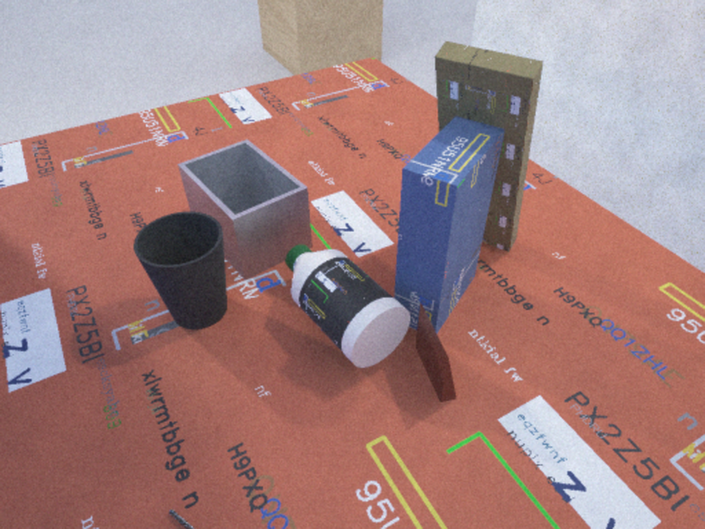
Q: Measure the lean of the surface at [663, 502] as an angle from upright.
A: 90 deg
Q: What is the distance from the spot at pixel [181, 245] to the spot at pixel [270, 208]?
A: 99 millimetres
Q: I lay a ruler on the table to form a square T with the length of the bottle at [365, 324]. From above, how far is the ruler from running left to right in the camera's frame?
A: 37 deg
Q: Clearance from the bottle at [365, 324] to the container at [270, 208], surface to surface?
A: 36 millimetres
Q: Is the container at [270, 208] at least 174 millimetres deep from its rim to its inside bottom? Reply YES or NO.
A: NO
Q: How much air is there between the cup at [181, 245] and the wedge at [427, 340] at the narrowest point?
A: 191 millimetres
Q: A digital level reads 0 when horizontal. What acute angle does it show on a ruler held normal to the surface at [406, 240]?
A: 0 deg
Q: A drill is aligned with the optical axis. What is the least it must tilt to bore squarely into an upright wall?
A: 43 deg
